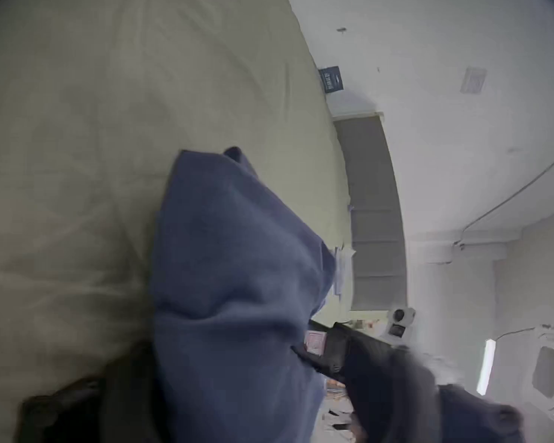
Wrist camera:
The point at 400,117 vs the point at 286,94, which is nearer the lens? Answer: The point at 286,94
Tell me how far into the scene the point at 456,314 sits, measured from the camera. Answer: Approx. 360.8 cm
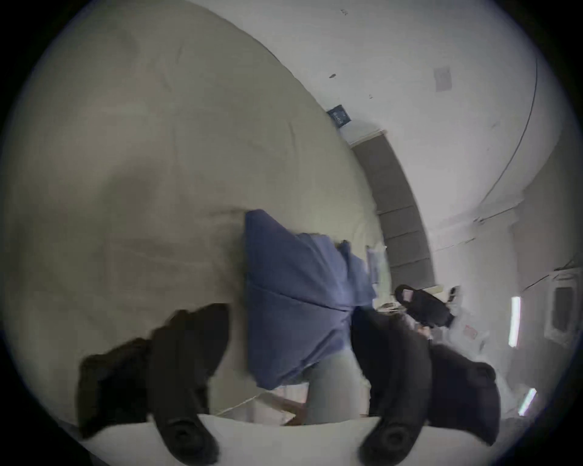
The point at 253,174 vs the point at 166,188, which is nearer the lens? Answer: The point at 166,188
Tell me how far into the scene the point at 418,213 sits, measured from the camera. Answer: Approx. 83.0 cm
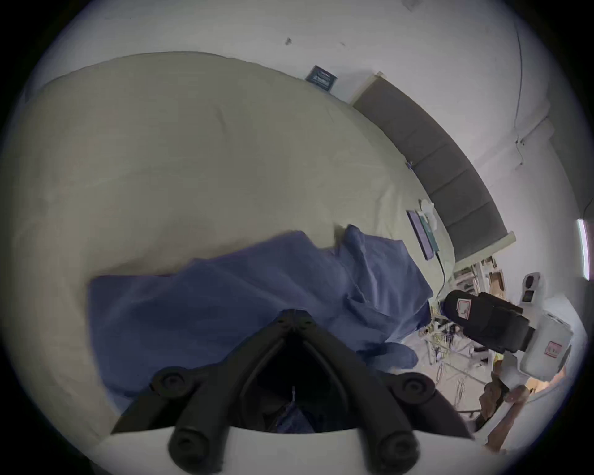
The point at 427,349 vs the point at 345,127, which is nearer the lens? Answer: The point at 345,127
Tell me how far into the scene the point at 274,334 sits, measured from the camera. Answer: Approx. 7.7 cm
